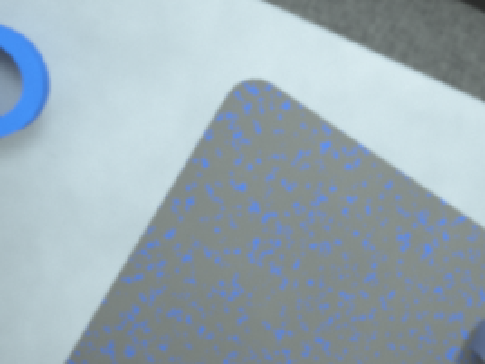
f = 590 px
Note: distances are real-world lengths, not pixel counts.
Can you measure pixel [473, 196] to pixel [76, 361]? No need to be exact. Write numbers in words.
twenty-three centimetres
Could you check if pixel [473, 196] is closer to the camera than 50 centimetres? True or false?
true
Check whether the distance from the camera to pixel [263, 13] exceeds 60 centimetres. True or false?
false
Q: distance between pixel [366, 261] and pixel [263, 13]? No need to be exact. Write numbers in words.
fourteen centimetres
What's the z-distance of pixel [366, 261] from the camera? No need to be exact. Write numbers in words.
thirty-two centimetres
